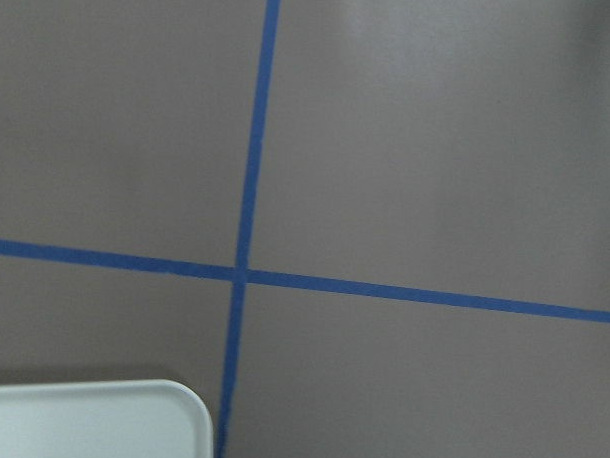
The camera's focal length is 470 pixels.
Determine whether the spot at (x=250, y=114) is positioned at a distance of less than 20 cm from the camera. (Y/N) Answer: N.
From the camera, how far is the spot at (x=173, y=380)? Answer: Maybe 31.8 cm.
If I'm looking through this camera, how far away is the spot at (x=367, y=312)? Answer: It's roughly 34.1 cm from the lens.
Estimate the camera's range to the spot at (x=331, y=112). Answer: It's about 35.2 cm away.
